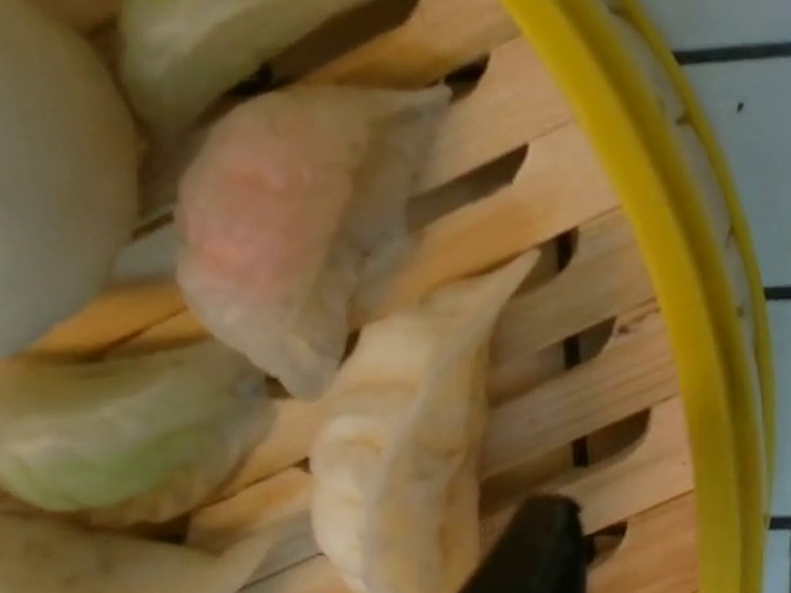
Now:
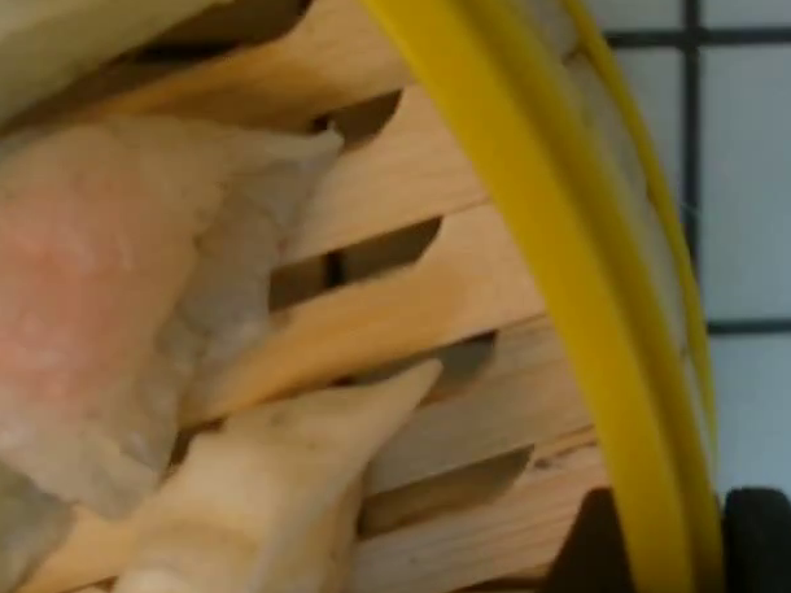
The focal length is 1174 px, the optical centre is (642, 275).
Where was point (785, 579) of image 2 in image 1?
on the gripper
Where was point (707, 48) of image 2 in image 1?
out of view
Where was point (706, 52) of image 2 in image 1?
out of view
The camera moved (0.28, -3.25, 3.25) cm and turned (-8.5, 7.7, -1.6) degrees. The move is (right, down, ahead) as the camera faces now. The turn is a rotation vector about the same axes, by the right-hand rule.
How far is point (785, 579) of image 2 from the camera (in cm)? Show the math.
Same point in image 1: it moves with the camera, so can't triangulate
Depth by eye ~ 9.5 cm
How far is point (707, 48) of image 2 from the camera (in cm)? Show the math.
Same point in image 1: out of view, so can't triangulate
Depth by eye ~ 14.9 cm
